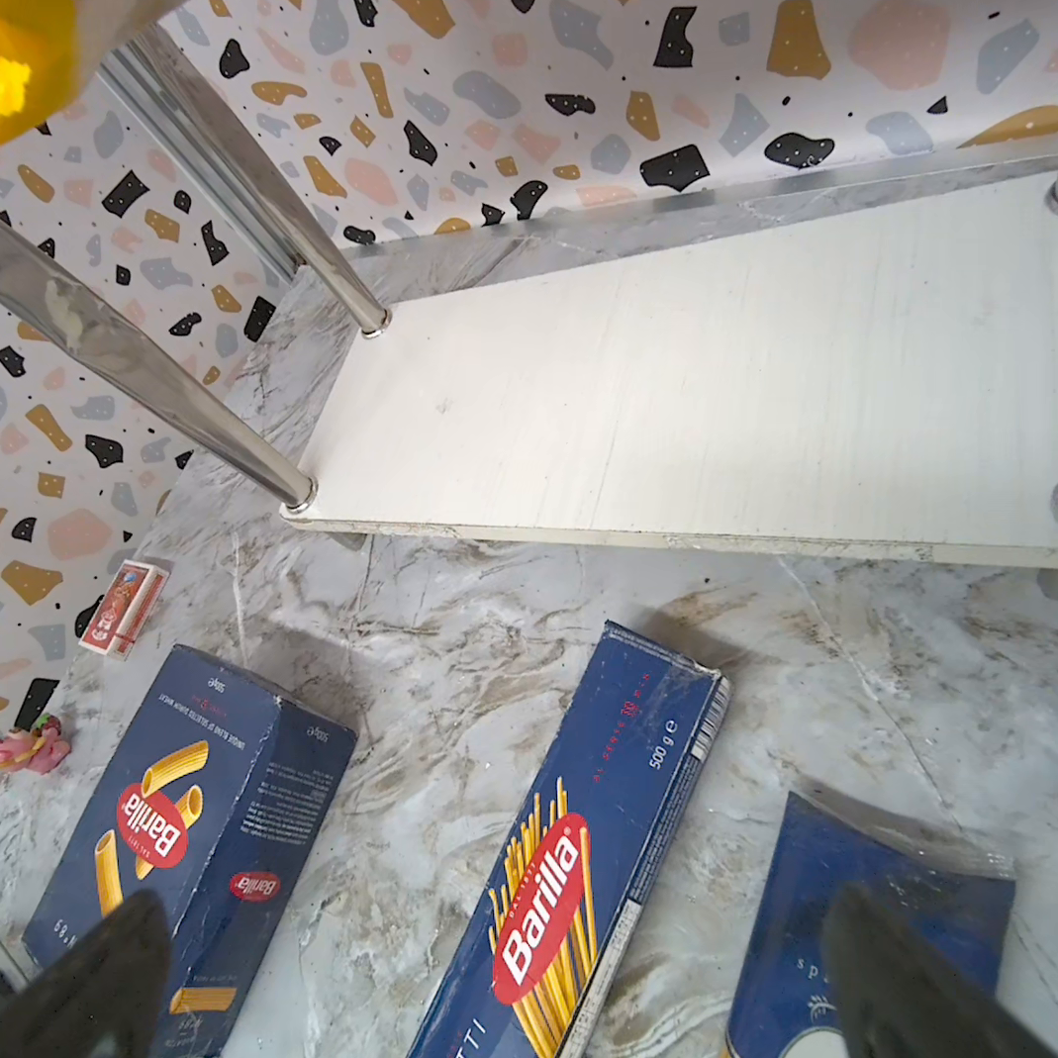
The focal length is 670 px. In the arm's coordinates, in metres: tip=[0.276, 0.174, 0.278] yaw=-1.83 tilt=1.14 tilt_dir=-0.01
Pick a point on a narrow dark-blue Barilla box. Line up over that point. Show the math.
Narrow dark-blue Barilla box: at (199, 825)
Going straight down, the gripper lands at: (776, 1006)
Error right in the picture ≈ -0.301 m
Error up in the picture ≈ 0.084 m
Picture right, in the arm's axes = (cos(yaw), sin(yaw)) = (cos(-1.83), sin(-1.83)) = (-0.256, -0.967)
Picture up, in the arm's axes = (-sin(yaw), cos(yaw)) = (0.967, -0.256)
Move = error right * picture right + error up * picture up = -0.301 * (-0.256, -0.967) + 0.084 * (0.967, -0.256) = (0.158, 0.270) m
Target = tip + move = (0.276, 0.174) + (0.158, 0.270) = (0.434, 0.444) m
Distance to move = sqrt(0.158^2 + 0.270^2) = 0.313 m
Lined up already (within 0.02 m)? 0.313 >= 0.02, so no
